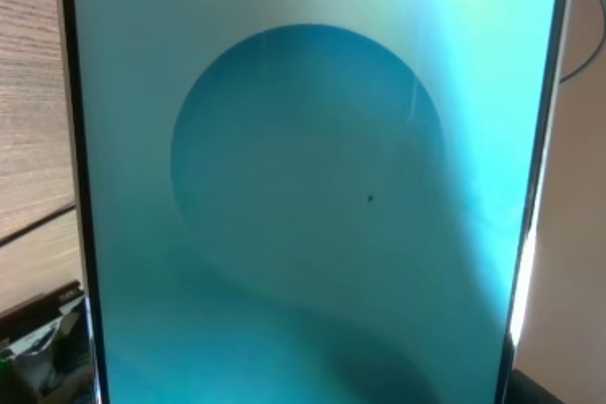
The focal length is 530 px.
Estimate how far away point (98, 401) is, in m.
0.085
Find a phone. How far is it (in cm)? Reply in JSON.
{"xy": [315, 55], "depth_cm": 7.3}
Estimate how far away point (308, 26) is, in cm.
7.1
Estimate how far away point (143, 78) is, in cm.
7.4
